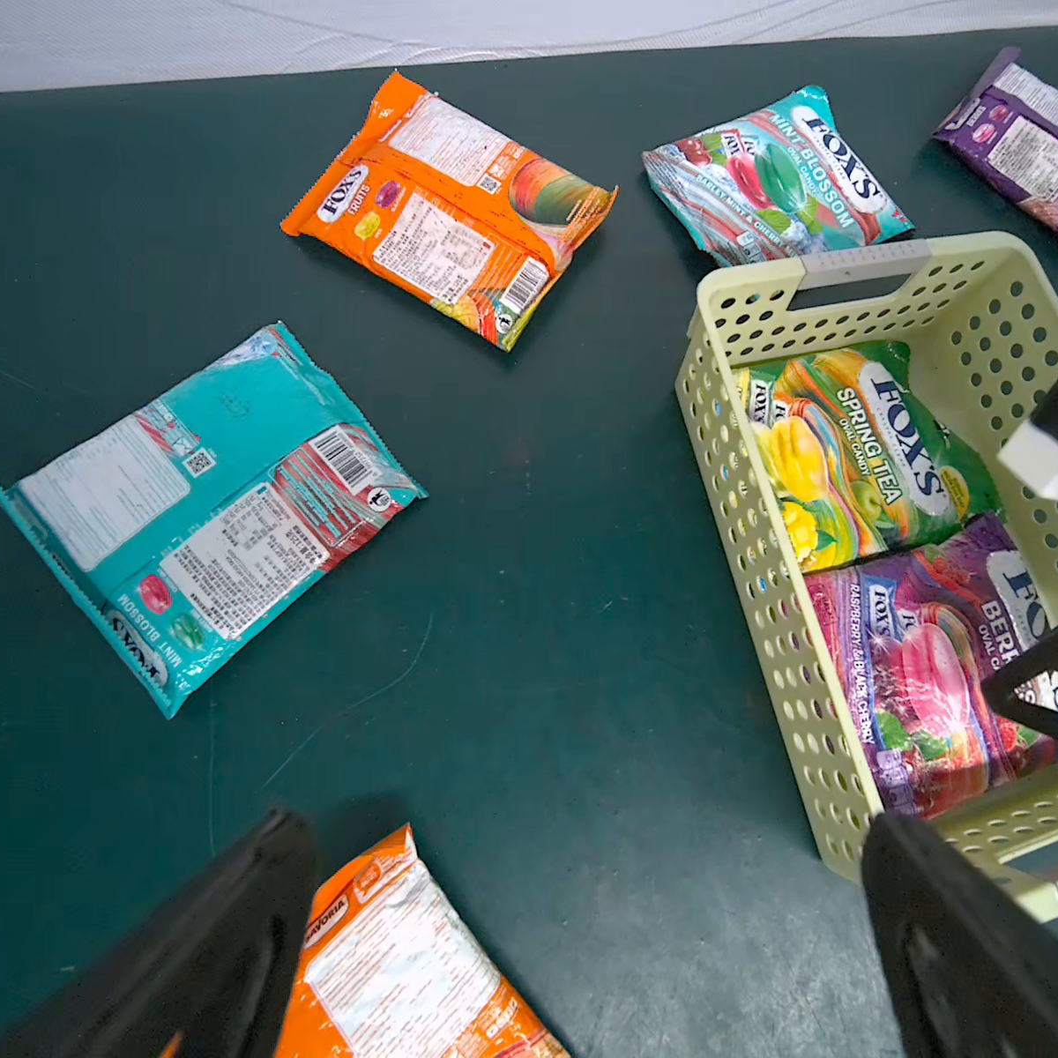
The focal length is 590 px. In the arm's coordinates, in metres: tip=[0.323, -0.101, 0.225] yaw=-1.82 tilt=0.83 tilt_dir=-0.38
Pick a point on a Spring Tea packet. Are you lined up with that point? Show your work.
Spring Tea packet: at (862, 450)
Going straight down, the gripper lands at: (530, 778)
Error right in the picture ~ 0.188 m
Error up in the picture ~ 0.165 m
Picture right, in the arm's axes = (cos(yaw), sin(yaw)) = (cos(-1.82), sin(-1.82)) = (-0.247, -0.969)
Picture up, in the arm's axes = (-sin(yaw), cos(yaw)) = (0.969, -0.247)
Move = error right * picture right + error up * picture up = 0.188 * (-0.247, -0.969) + 0.165 * (0.969, -0.247) = (0.113, -0.223) m
New position = tip + move = (0.323, -0.101) + (0.113, -0.223) = (0.436, -0.324) m
Distance to move = sqrt(0.113**2 + (-0.223)**2) = 0.250 m
Lined up (within 0.02 m)? 0.250 >= 0.02, so no
